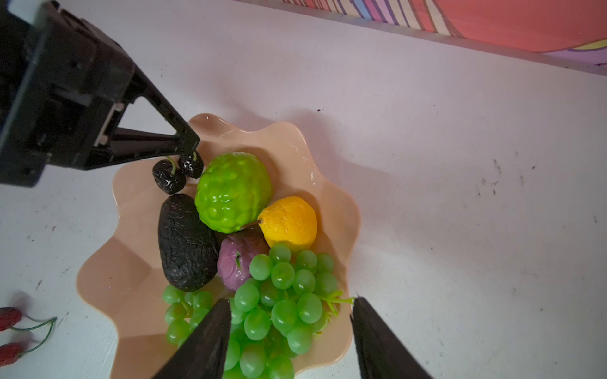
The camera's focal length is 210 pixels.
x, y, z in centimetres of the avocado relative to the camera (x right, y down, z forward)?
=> (-9.5, 4.8, 19.6)
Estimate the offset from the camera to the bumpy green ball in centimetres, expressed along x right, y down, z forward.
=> (-4.9, -0.2, 18.2)
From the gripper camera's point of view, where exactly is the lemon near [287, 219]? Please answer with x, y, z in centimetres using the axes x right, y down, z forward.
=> (-0.4, 2.5, 18.4)
